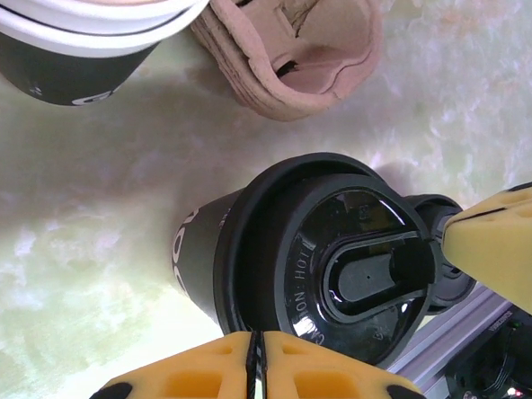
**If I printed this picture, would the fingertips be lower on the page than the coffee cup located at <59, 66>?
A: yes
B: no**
A

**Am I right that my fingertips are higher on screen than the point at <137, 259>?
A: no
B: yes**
A

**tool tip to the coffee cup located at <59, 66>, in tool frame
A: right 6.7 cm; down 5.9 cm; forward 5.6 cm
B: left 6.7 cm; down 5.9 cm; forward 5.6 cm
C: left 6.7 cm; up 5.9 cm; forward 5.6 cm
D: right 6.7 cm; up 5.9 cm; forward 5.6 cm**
C

